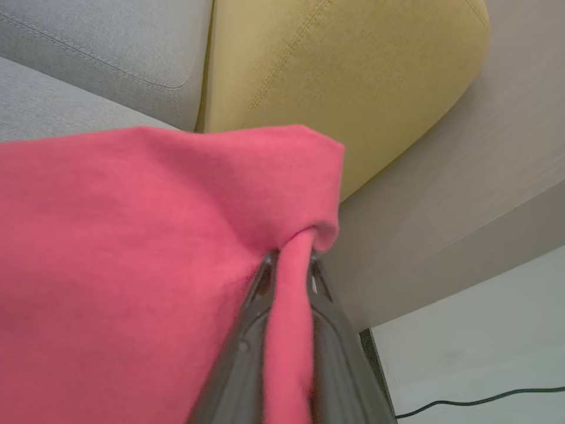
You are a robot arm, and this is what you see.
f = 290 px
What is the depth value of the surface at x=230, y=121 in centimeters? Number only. 46.6
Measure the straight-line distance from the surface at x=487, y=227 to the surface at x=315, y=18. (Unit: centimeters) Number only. 37.2
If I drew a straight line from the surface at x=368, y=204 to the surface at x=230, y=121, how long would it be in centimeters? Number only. 29.4
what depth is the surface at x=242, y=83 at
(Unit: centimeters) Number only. 43.9
